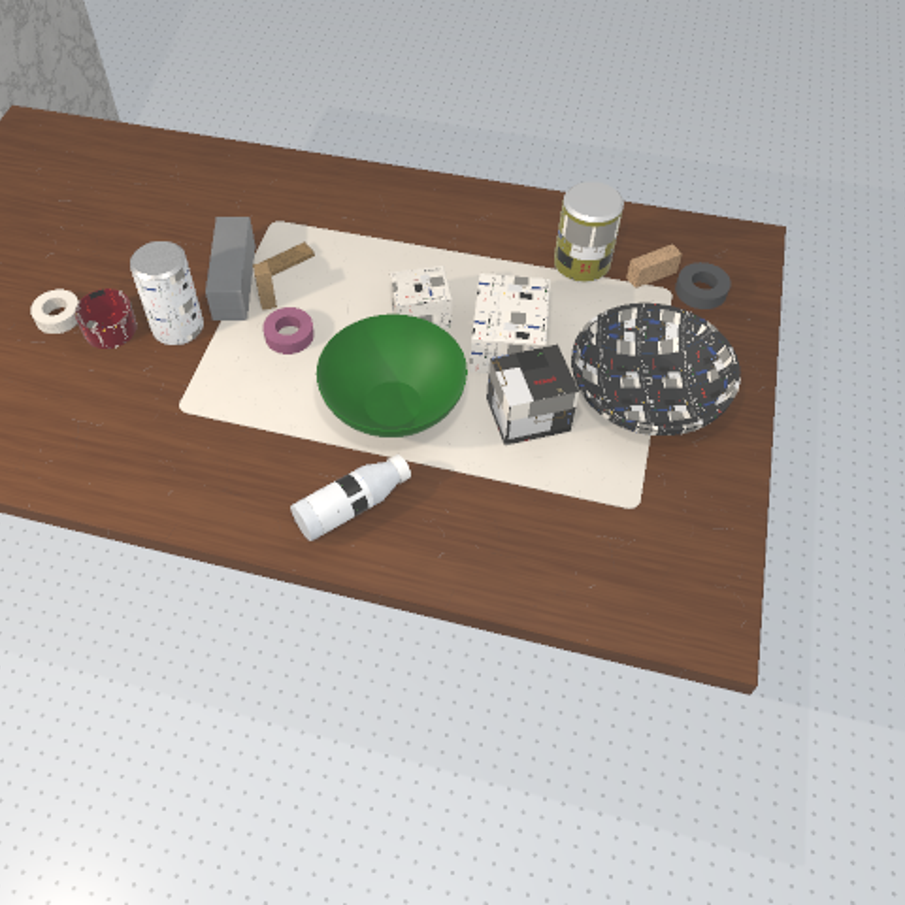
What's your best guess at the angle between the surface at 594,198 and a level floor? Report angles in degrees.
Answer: 0 degrees
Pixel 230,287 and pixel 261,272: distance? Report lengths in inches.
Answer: 1.7 in
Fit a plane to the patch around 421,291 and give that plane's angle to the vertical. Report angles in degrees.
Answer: 89 degrees
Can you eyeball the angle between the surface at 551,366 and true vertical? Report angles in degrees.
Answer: 90 degrees
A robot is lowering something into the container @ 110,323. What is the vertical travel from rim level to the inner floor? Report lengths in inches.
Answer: 1.4 in
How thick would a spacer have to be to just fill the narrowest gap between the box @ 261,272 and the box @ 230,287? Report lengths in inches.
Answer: 0.5 in
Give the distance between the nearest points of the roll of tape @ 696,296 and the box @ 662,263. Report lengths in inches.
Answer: 0.4 in
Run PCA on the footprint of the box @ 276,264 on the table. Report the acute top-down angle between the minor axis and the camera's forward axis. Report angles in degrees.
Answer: 36 degrees
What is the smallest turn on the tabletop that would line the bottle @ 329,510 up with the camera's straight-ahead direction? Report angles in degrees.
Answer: 52 degrees
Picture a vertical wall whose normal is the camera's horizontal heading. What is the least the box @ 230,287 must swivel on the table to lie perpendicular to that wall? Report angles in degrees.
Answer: 5 degrees
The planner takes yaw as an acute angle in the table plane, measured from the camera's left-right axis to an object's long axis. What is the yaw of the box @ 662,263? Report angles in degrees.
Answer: 28 degrees
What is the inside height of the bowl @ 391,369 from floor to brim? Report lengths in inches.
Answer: 2.5 in
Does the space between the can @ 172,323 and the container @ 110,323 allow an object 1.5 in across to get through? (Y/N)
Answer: N
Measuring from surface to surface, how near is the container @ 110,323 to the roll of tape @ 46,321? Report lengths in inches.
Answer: 0.4 in
